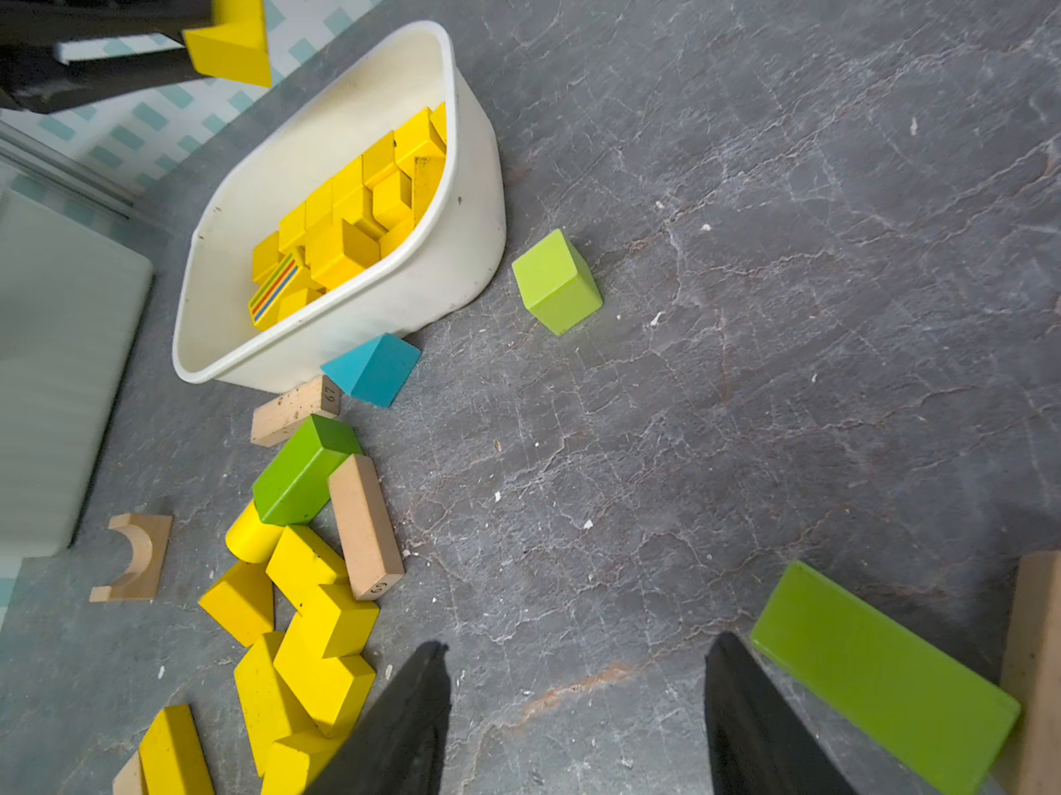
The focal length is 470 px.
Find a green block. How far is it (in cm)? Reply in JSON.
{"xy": [922, 705], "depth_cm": 12.5}
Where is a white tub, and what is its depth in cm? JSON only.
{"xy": [438, 271], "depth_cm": 25.0}
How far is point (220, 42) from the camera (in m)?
0.213
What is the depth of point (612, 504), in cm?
21.2
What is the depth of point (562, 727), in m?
0.196
